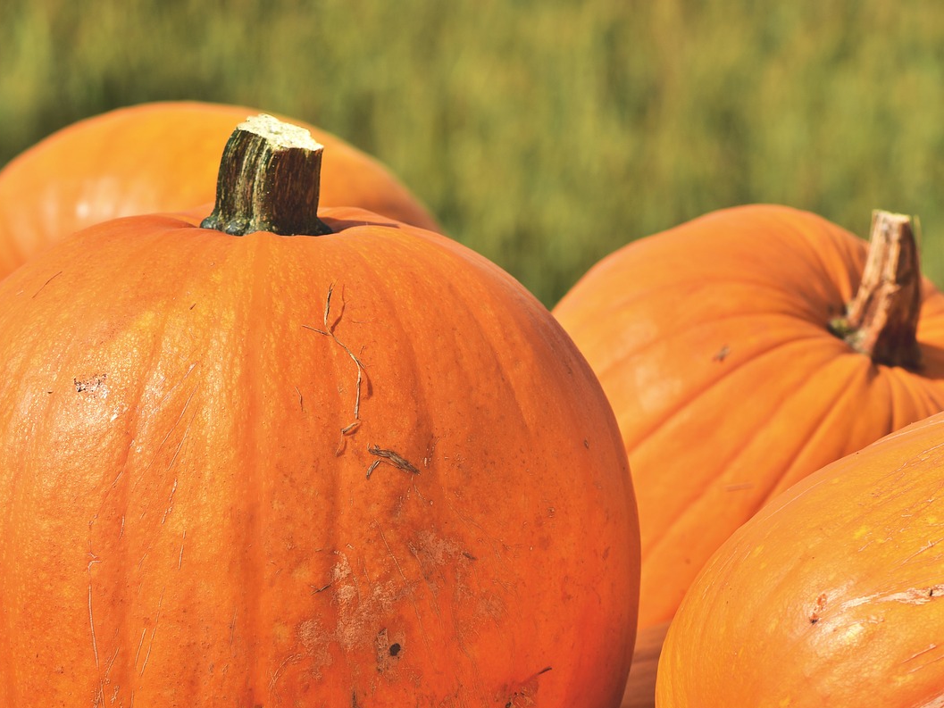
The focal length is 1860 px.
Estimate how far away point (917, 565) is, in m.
0.59
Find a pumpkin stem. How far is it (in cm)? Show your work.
Pixel: (886, 296)
Endpoints: (879, 363), (895, 213)
Size in pixels = √((895 - 879)² + (363 - 213)²) = 151 px
Actual size ≈ 6.5 cm
Depth = focal length · actual size / size in pixels = 1860 · 6.5 / 151 = 80.1 cm
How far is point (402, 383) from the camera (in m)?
0.62
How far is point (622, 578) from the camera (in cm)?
66.2
